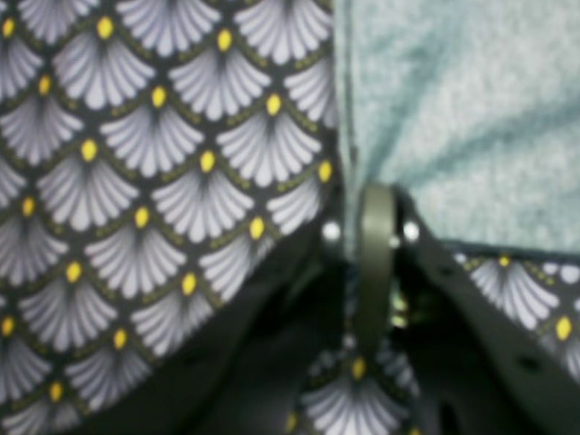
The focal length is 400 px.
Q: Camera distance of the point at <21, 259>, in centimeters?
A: 14.9 cm.
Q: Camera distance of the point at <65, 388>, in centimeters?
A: 14.2 cm.
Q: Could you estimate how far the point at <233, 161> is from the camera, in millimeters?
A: 135 mm.
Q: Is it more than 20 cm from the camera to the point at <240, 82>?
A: No.
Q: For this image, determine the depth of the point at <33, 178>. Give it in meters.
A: 0.150 m.
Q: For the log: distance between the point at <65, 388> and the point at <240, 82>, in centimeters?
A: 11.5 cm.
